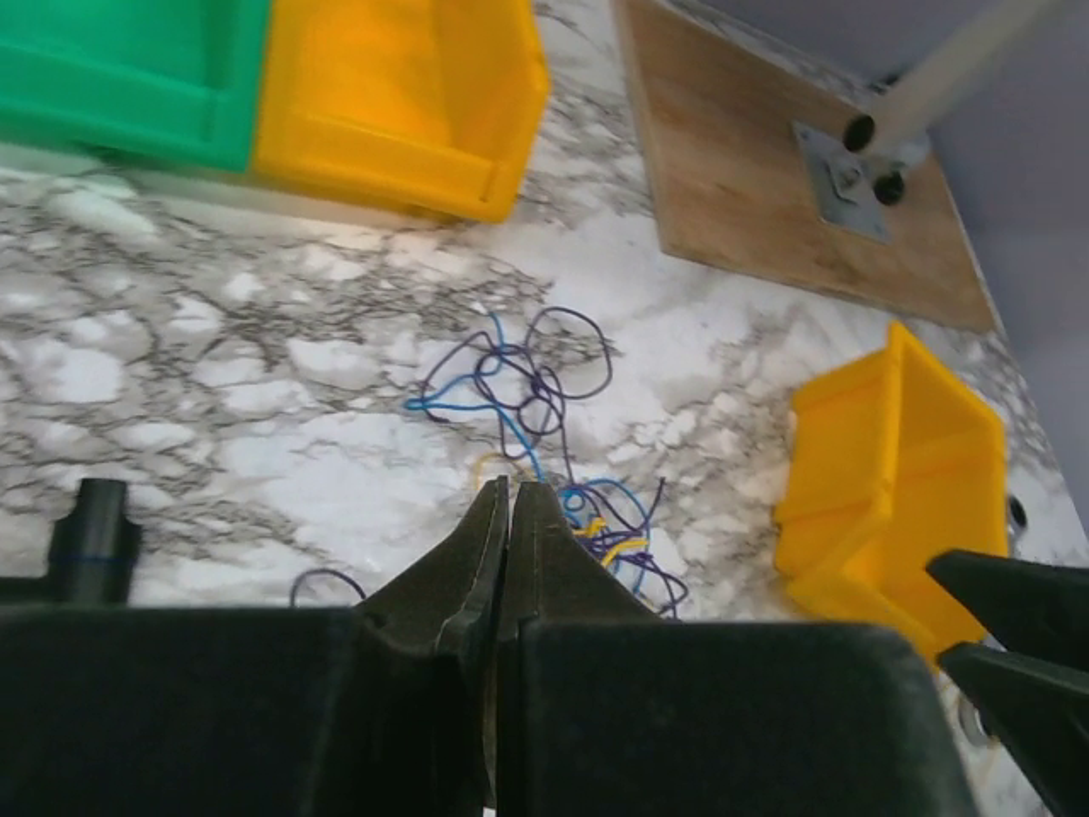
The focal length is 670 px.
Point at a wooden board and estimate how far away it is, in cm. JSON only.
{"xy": [717, 109], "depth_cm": 50.5}
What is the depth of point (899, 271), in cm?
58.8
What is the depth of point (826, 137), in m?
0.583
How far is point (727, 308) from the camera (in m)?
0.455
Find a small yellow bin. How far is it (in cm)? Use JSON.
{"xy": [882, 455], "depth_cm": 37.1}
